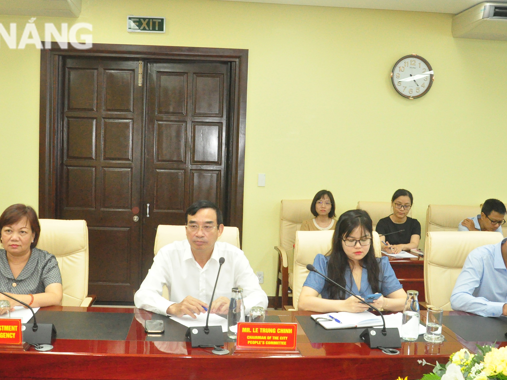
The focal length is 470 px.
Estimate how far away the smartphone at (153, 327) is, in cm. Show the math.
Opposite edges: (144, 326), (164, 326)
True size across the line of sight ≈ 7.5 cm
Apparent size = 164 − 144 = 20 px
Depth = focal length × true size ÷ apparent size = 470 × 7.5 ÷ 20 = 176.2 cm
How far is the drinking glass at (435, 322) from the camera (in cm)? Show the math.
Opposite edges: (434, 307), (434, 342)
True size across the line of sight ≈ 13.5 cm
Apparent size = 342 − 307 = 35 px
Depth = focal length × true size ÷ apparent size = 470 × 13.5 ÷ 35 = 181.3 cm
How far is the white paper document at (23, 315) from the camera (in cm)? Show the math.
Opposite edges: (10, 316), (39, 307)
True size across the line of sight ≈ 11.9 cm
Apparent size = √((39 − 10)² + (316 − 307)²) = 30 px
Depth = focal length × true size ÷ apparent size = 470 × 11.9 ÷ 30 = 186.4 cm
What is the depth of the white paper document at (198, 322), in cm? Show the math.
Opposite edges: (169, 317), (227, 325)
True size across the line of sight ≈ 22.9 cm
Apparent size = √((227 − 169)² + (325 − 317)²) = 59 px
Depth = focal length × true size ÷ apparent size = 470 × 22.9 ÷ 59 = 182.4 cm
